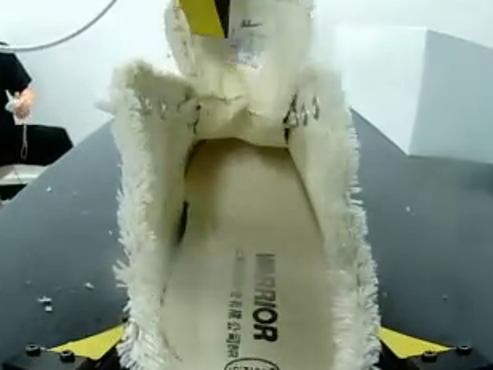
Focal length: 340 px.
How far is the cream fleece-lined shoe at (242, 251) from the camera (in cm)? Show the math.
Real size ≈ 7.0 cm
Edge pixels: (126, 256), (368, 246)
Size in the image = sqrt((368 - 126)^2 + (256 - 246)^2) = 242 px
Depth = focal length * real size / size in the image = 340 * 7.0 / 242 = 9.8 cm
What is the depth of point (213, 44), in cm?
16.4
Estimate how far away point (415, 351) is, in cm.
8.3
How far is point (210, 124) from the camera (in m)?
0.18
